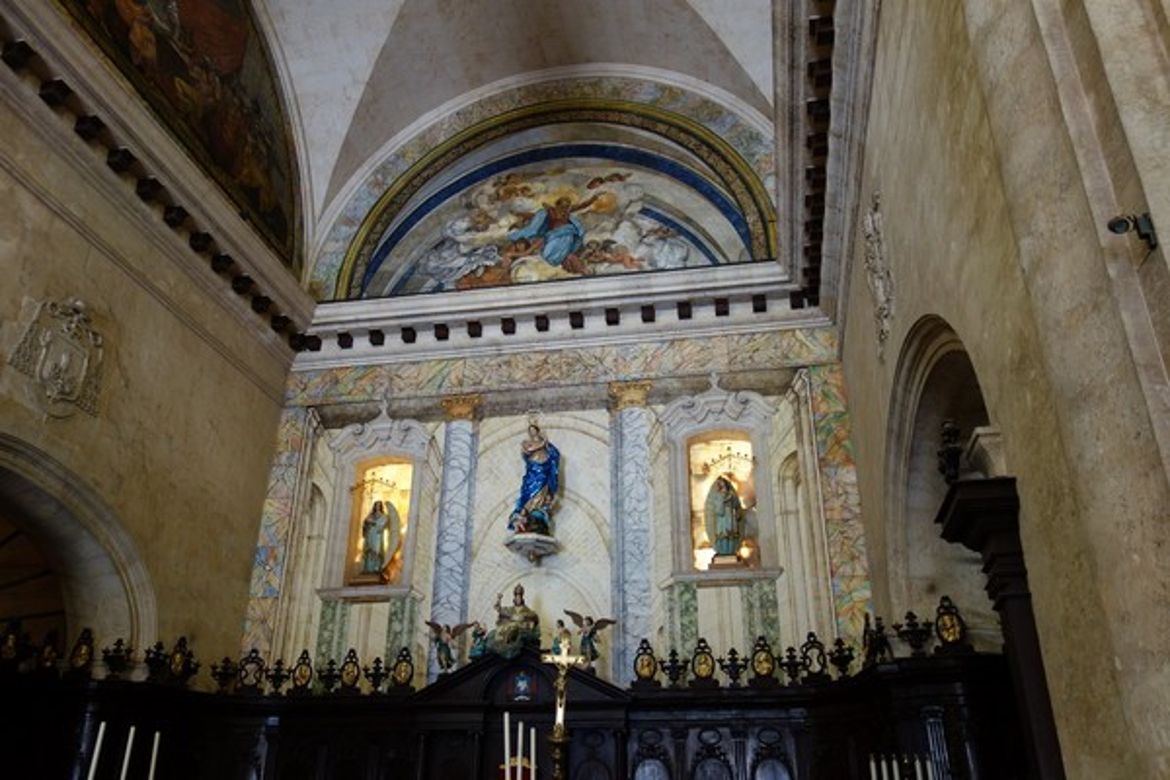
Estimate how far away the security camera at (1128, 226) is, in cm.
316.3
